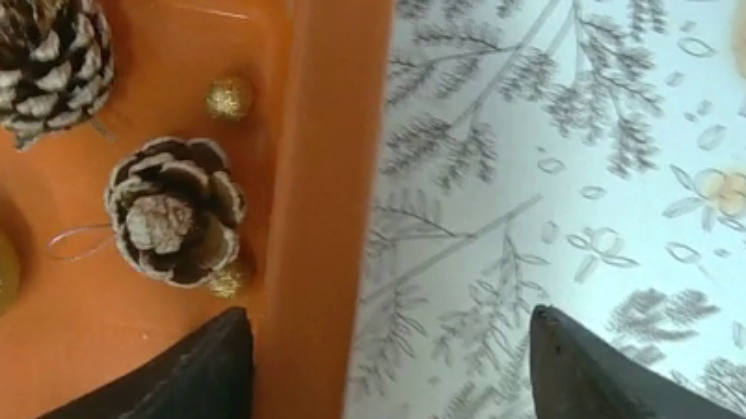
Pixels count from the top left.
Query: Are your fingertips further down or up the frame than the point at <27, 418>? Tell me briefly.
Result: In the frame, the fingertips appear further up.
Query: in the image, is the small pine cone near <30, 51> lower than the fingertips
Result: No.
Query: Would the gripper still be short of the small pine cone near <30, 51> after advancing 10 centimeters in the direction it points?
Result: No
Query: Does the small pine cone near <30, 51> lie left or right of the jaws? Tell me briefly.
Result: In this image, the small pine cone near <30, 51> sits on the gripper's left.
